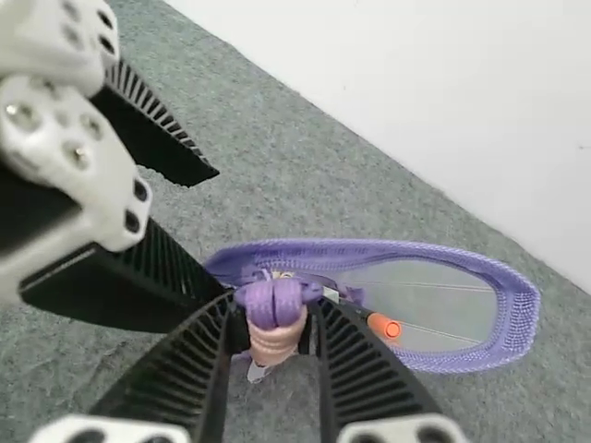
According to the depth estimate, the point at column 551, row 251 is 48.6 cm from the camera.
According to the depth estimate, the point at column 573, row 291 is 48.0 cm from the camera.
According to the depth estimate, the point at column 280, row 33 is 49.9 cm from the camera.
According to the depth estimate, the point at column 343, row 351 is 10.0 cm from the camera.
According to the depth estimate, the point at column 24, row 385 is 25.2 cm from the camera.
